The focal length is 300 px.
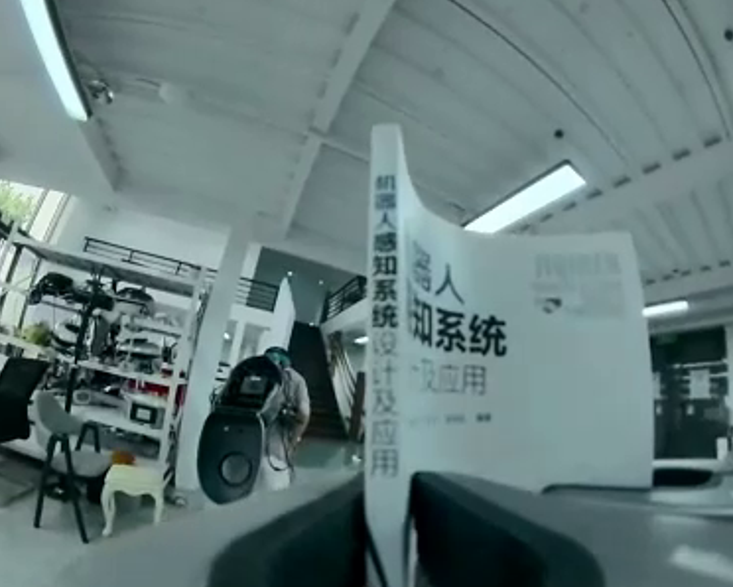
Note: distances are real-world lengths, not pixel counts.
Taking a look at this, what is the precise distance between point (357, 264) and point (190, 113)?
2.194 metres

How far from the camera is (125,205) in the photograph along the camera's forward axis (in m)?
2.648

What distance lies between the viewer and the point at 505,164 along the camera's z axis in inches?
74.52

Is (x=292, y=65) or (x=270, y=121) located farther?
(x=270, y=121)

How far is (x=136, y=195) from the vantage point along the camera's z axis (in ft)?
8.686

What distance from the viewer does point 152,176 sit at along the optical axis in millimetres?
2509

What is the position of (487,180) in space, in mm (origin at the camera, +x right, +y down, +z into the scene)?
(887, -860, 2077)

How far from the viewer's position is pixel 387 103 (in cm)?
163.9

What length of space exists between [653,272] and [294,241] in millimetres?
4025

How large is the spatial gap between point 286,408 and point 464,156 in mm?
1942

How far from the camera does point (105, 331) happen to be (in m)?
1.861

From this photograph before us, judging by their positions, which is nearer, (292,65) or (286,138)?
(292,65)

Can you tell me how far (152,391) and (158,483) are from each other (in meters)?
0.902

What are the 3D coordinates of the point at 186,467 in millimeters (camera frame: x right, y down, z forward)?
(-1594, 1468, 2106)

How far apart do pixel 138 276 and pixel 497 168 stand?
115.99 inches

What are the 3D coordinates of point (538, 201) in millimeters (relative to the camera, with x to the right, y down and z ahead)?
(1015, -569, 1605)

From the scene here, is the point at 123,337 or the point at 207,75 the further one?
the point at 123,337

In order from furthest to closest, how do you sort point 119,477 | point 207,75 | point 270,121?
point 270,121 > point 207,75 > point 119,477

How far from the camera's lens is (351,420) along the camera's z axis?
4.614m

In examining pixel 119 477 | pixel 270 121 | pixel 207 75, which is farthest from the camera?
pixel 270 121

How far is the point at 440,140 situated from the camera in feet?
6.041

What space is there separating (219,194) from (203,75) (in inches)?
52.67

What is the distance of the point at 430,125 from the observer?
5.707ft
